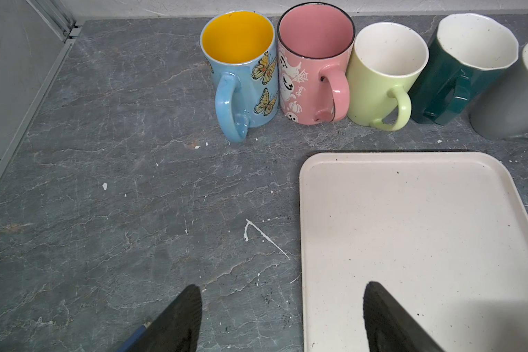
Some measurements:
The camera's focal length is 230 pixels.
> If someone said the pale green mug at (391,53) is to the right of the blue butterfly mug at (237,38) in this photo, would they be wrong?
no
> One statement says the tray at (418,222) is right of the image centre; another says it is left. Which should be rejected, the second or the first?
the second
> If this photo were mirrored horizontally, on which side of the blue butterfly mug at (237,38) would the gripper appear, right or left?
left
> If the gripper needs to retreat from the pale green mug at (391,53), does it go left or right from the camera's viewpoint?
left
